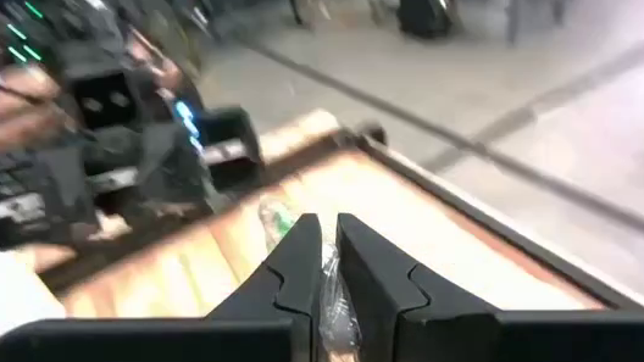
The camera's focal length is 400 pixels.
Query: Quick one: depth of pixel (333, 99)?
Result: about 2.989 metres
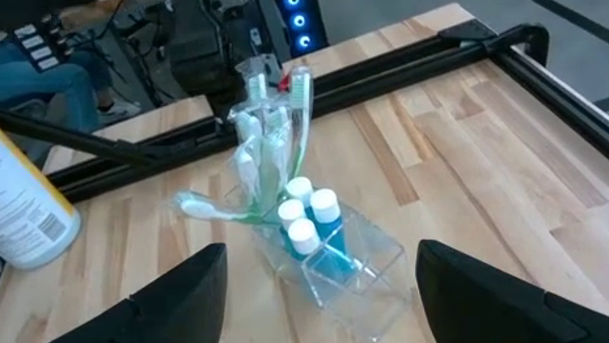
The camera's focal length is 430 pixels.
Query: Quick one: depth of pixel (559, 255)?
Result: about 0.373 metres
